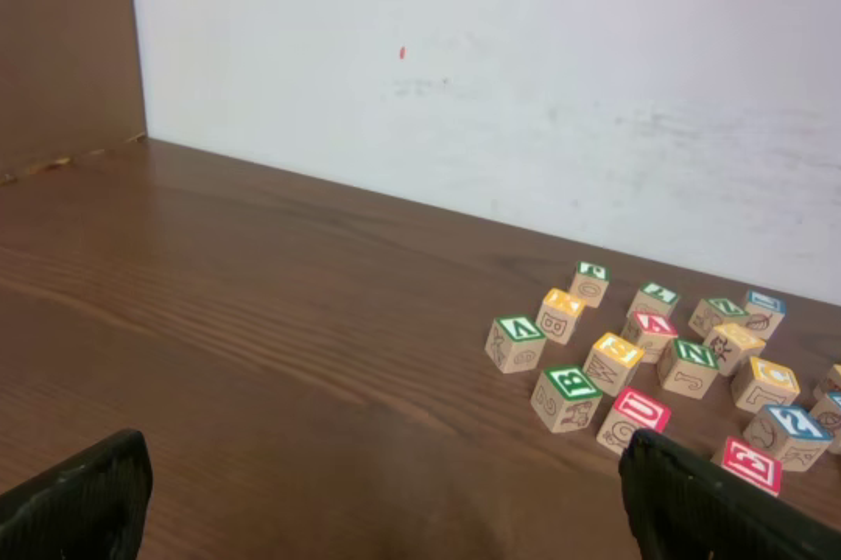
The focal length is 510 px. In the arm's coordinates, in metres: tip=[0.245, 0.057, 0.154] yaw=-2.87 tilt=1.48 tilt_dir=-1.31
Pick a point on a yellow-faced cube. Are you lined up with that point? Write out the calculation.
Yellow-faced cube: pixel (563, 305)
Spot straight below the gripper: below the image
Offset right in the image ≈ 0.168 m
Offset up in the image ≈ 0.277 m
Image right, in the arm's axes = (cos(yaw), sin(yaw)) = (cos(-2.87), sin(-2.87)) = (-0.963, -0.268)
Image up, in the arm's axes = (-sin(yaw), cos(yaw)) = (0.268, -0.963)
Move = offset right × image right + offset up × image up = 0.168 × (-0.963, -0.268) + 0.277 × (0.268, -0.963) = (-0.088, -0.312) m
Goal = tip + move = (0.245, 0.057) + (-0.088, -0.312) = (0.157, -0.255) m
Length of the move = √((-0.088)² + (-0.312)²) = 0.324 m
Lined up (within 0.02 m)? 0.324 ≥ 0.02, so no
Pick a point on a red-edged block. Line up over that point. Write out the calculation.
Red-edged block: pixel (740, 458)
Spot straight below the gripper: below the image
Offset right in the image ≈ 0.232 m
Offset up in the image ≈ 0.134 m
Image right, in the arm's axes = (cos(yaw), sin(yaw)) = (cos(-2.87), sin(-2.87)) = (-0.963, -0.268)
Image up, in the arm's axes = (-sin(yaw), cos(yaw)) = (0.268, -0.963)
Move = offset right × image right + offset up × image up = 0.232 × (-0.963, -0.268) + 0.134 × (0.268, -0.963) = (-0.188, -0.191) m
Goal = tip + move = (0.245, 0.057) + (-0.188, -0.191) = (0.057, -0.134) m
Length of the move = √((-0.188)² + (-0.191)²) = 0.268 m
Lined up to begin with (within 0.02 m)? 0.268 ≥ 0.02, so no
